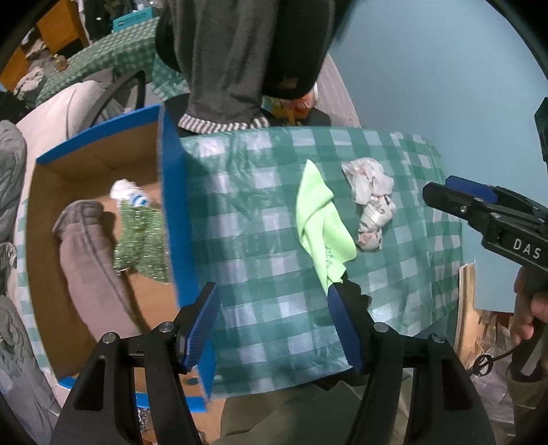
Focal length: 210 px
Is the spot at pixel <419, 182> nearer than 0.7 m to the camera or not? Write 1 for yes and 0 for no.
1
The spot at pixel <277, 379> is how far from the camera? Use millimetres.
249 mm
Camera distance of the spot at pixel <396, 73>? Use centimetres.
41.2 cm
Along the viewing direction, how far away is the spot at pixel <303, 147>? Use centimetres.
30.3 cm
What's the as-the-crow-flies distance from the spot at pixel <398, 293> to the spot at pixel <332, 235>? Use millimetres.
165 mm
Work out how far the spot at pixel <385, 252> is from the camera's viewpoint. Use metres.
0.301 m
